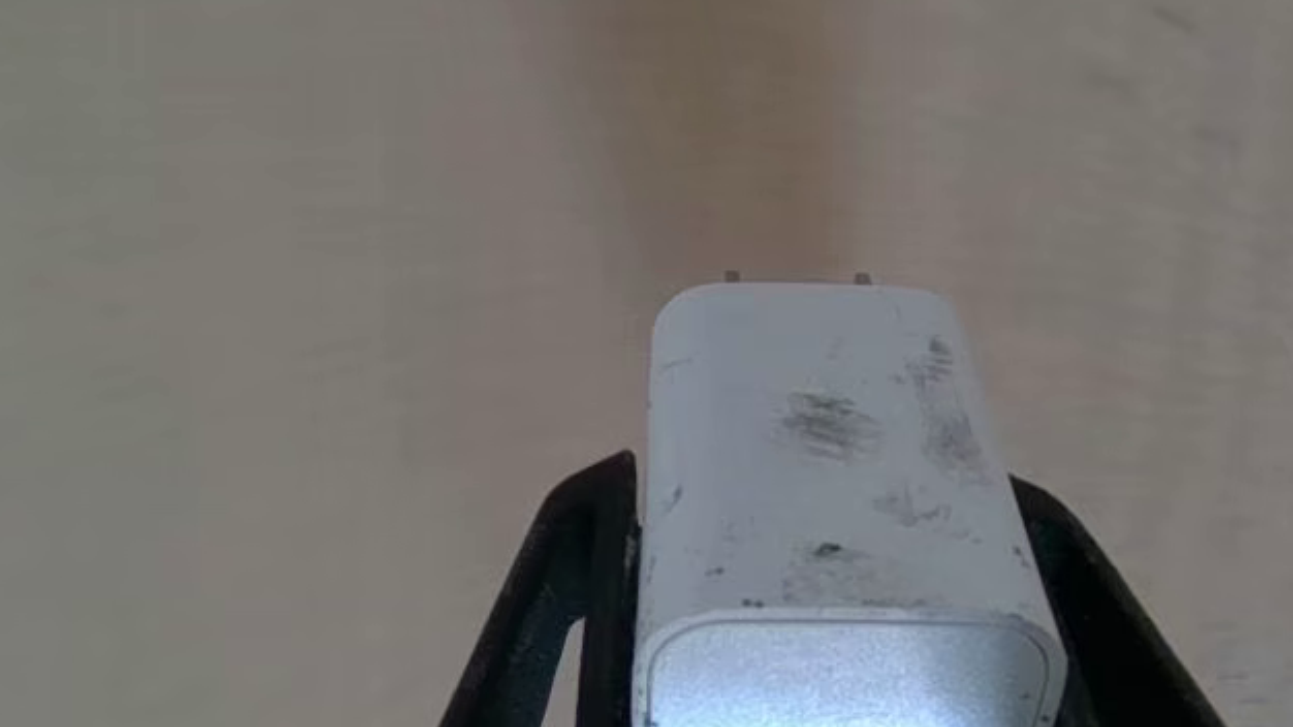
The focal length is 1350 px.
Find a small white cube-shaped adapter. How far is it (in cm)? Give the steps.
Location: (839, 672)
Opposite edges: (635, 690), (1062, 690)
Apparent size = 1062 - 635 = 427 px
True size ≈ 3.1 cm
Depth = focal length · true size / apparent size = 1350 · 3.1 / 427 = 9.8 cm
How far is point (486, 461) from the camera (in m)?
0.206
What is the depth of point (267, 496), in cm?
21.3
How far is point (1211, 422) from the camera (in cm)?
18.9
